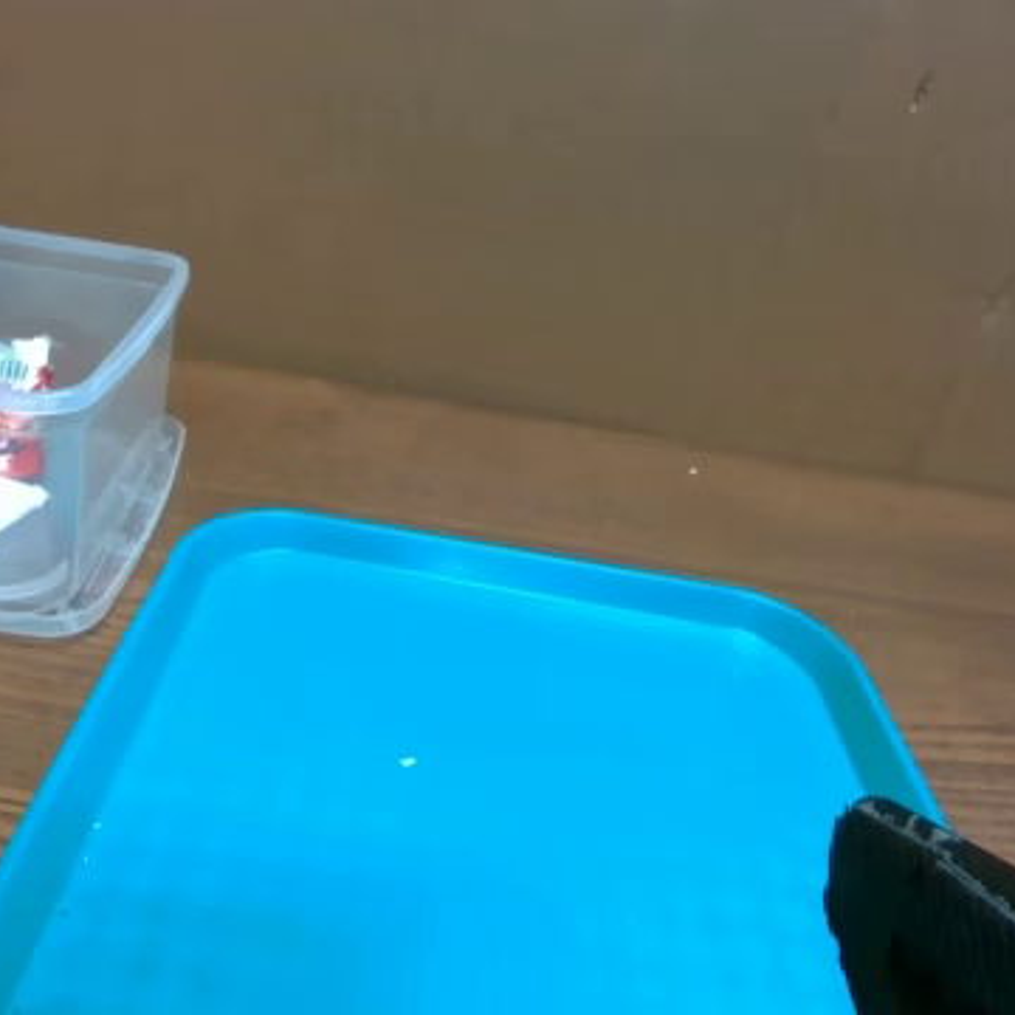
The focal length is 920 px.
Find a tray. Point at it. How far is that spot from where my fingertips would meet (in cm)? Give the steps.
Where the fingertips would meet: at (389, 834), depth ≈ 9.5 cm
Tray: at (460, 773), depth ≈ 32.7 cm
Forward = object depth − fingertip depth = 32.7 − 9.5 = 23.2 cm
Right of the fingertips ≈ 2.3 cm
Down from the fingertips ≈ 6.0 cm
Distance = √(forward² + right² + down²) = √(23.2² + 2.3² + 6.0²) = 24.1 cm
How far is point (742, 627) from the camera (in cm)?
42.3
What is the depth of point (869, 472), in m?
0.618
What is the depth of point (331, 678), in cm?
35.9
